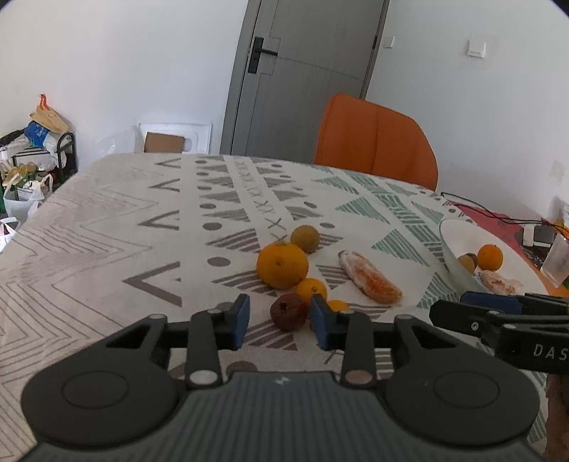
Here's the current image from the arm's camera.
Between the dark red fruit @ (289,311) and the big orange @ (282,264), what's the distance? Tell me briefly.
The distance is about 36 mm.
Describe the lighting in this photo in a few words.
Bright, even indoor lighting.
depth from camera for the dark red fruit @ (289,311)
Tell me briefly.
Looks like 165 mm.
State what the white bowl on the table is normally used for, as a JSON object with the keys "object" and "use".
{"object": "white bowl", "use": "holding food"}
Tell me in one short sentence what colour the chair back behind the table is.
The chair back is orange.
